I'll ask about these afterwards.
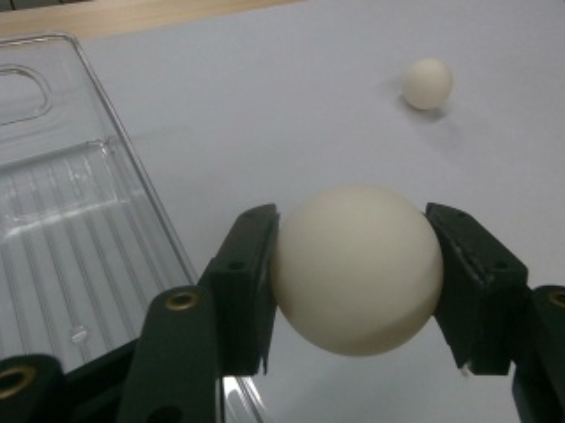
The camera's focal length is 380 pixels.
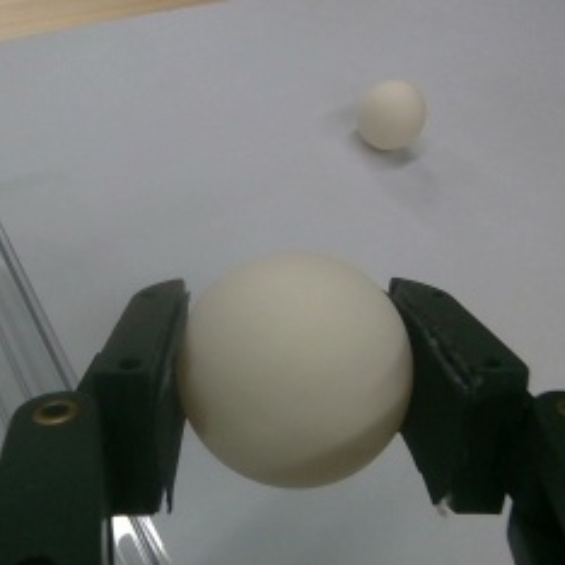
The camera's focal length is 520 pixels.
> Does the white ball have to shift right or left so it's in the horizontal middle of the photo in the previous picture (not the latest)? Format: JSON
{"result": "left"}
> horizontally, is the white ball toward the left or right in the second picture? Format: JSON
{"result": "right"}
